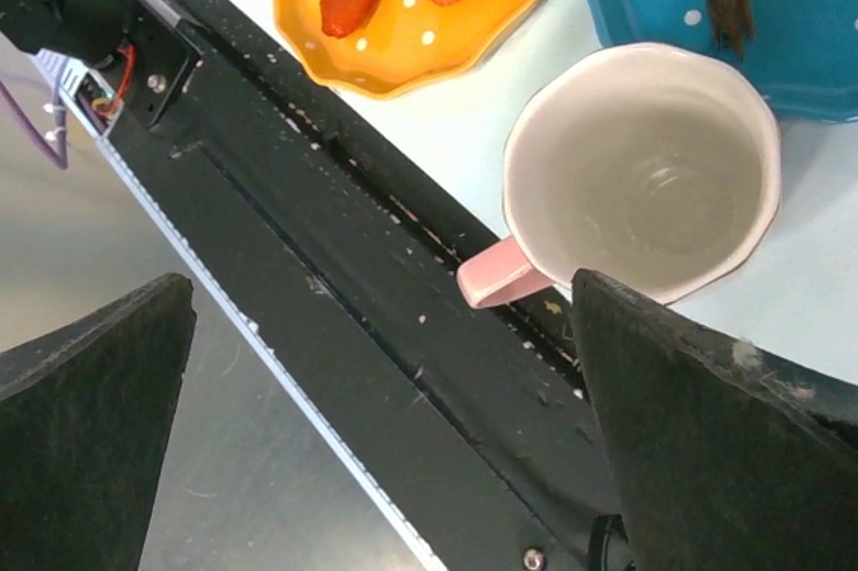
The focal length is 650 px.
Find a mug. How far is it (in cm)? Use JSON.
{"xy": [643, 143], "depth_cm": 26.7}
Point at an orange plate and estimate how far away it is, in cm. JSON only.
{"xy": [423, 41], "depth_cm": 36.9}
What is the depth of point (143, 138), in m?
0.50
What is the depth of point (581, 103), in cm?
22.6
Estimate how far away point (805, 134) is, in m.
0.27
